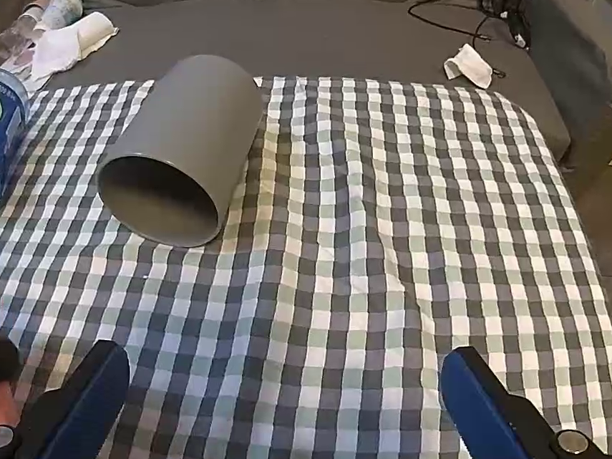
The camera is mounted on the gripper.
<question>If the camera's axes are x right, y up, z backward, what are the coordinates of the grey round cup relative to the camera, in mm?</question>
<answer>(-83, 31, -257)</answer>
